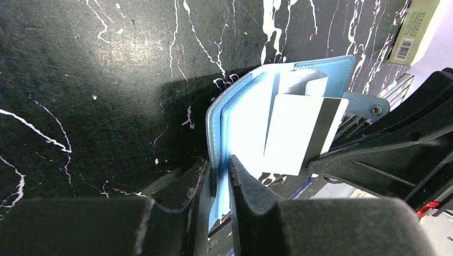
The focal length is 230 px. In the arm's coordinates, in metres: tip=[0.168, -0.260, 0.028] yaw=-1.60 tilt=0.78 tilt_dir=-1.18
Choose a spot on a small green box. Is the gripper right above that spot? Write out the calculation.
Small green box: pixel (427, 10)
Spot straight below the gripper: (204, 147)
Error right in the picture ≈ 0.367 m
Error up in the picture ≈ 0.062 m
Picture right, in the arm's axes = (cos(yaw), sin(yaw)) = (cos(-1.60), sin(-1.60)) = (-0.029, -1.000)
Picture up, in the arm's axes = (-sin(yaw), cos(yaw)) = (1.000, -0.029)
Move = error right × picture right + error up × picture up = 0.367 × (-0.029, -1.000) + 0.062 × (1.000, -0.029) = (0.051, -0.369) m
Goal = tip + move = (0.168, -0.260) + (0.051, -0.369) = (0.219, -0.629) m
Distance to move = √(0.051² + (-0.369)²) = 0.373 m
Lined up (within 0.02 m)? 0.373 ≥ 0.02, so no
